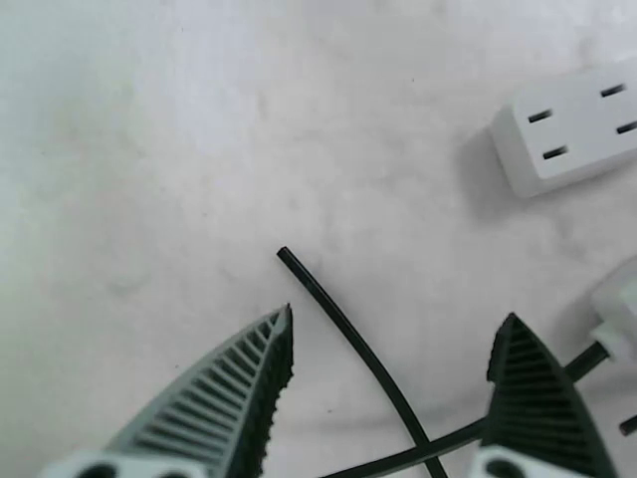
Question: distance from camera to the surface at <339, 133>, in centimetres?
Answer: I'd estimate 15.8 cm.

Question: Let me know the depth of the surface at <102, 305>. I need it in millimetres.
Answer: It's about 162 mm away.

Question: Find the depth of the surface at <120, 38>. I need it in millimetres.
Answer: Close to 168 mm.

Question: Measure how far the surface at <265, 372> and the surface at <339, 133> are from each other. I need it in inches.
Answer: ~3.6 in

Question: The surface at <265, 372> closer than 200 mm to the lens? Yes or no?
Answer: Yes.

